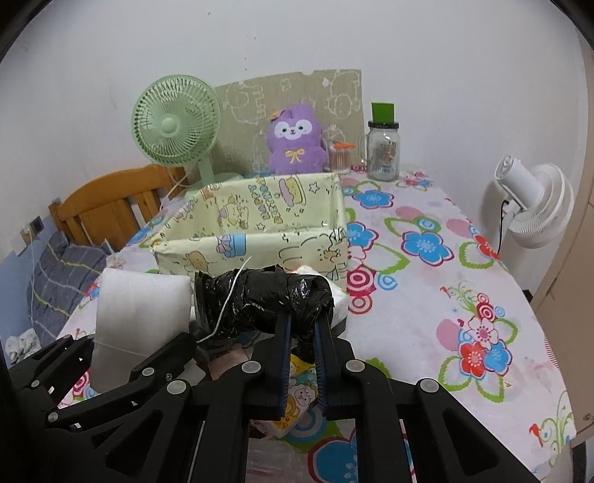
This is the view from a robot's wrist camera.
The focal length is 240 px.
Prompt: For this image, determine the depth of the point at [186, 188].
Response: 67.9 cm.

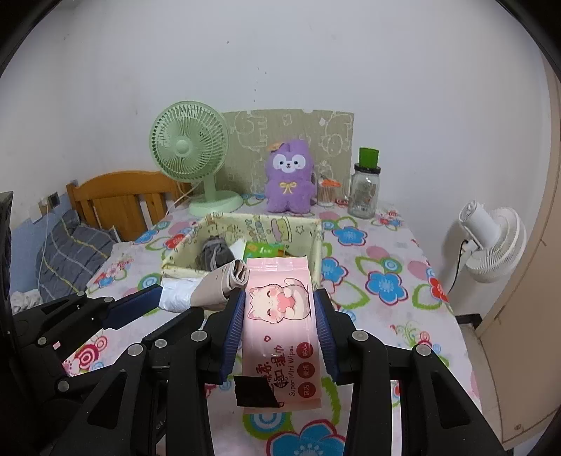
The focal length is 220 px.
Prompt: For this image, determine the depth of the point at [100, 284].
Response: 34.2 cm.

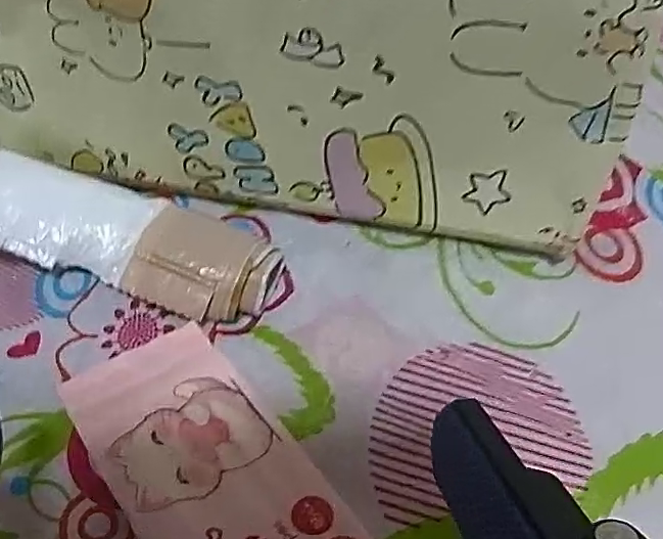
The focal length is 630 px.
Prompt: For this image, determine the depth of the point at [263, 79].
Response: 15.5 cm.

